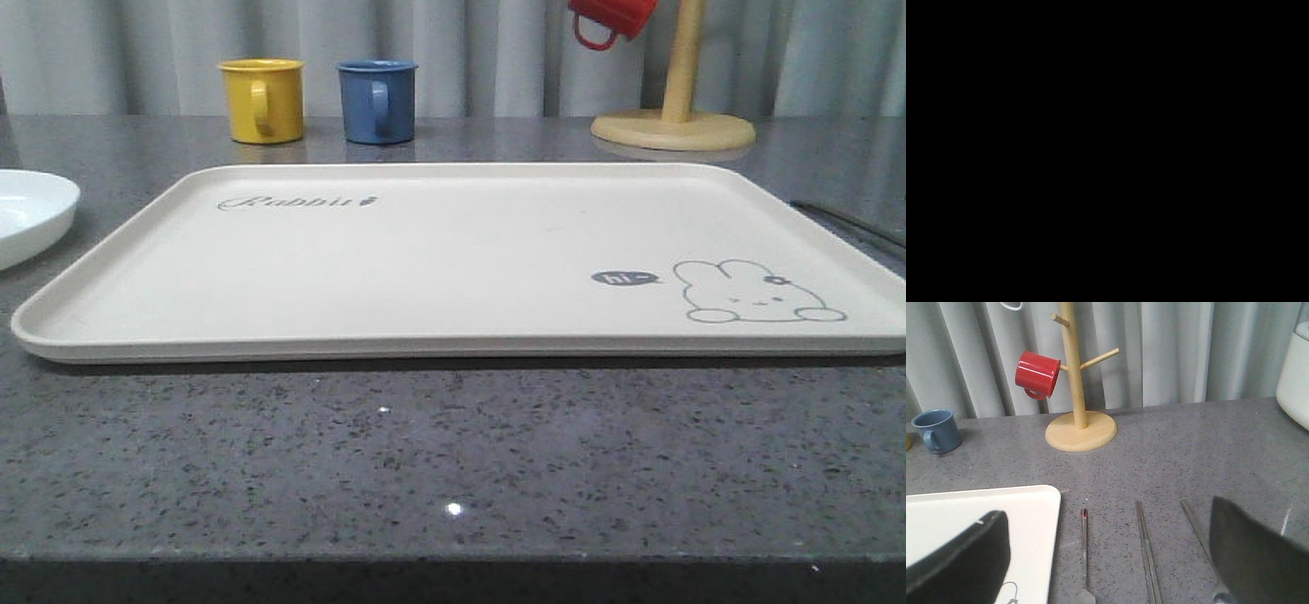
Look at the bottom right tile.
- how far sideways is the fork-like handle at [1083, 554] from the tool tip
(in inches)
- 1.3 inches left, more or less.
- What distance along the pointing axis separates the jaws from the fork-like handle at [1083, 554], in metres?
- Looks like 0.225 metres.
